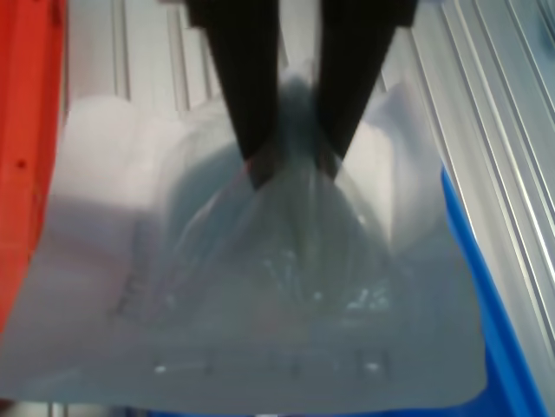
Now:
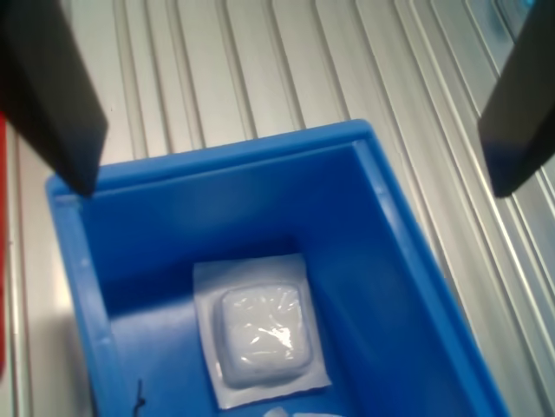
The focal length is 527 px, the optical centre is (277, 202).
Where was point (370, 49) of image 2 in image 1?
[419, 63]
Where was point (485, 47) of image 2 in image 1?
[535, 66]
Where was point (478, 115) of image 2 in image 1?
[526, 136]
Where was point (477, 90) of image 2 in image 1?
[526, 110]
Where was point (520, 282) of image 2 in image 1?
out of view
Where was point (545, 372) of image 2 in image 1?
out of view
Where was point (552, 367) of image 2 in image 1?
out of view
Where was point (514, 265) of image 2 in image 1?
out of view
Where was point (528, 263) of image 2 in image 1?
out of view
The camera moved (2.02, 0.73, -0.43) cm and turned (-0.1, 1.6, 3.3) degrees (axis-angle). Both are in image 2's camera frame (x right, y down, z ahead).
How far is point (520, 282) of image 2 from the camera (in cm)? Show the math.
Match in image 1: out of view, so can't triangulate
Depth by eye ~ 39.9 cm
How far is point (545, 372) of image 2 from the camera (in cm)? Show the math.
Match in image 1: out of view, so can't triangulate
Depth by eye ~ 37.2 cm
